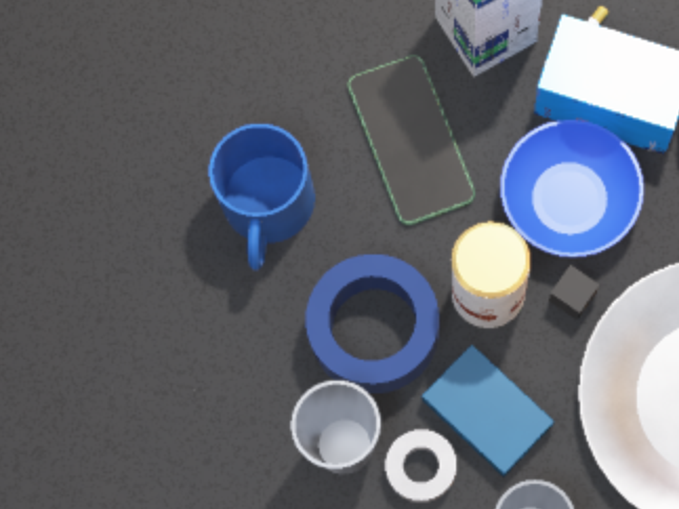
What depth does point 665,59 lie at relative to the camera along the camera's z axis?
5.002ft

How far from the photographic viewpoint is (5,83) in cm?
163.4

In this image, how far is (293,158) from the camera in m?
1.57

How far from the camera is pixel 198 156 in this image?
160.3 centimetres

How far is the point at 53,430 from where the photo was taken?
1545 mm

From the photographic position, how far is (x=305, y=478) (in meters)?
1.52
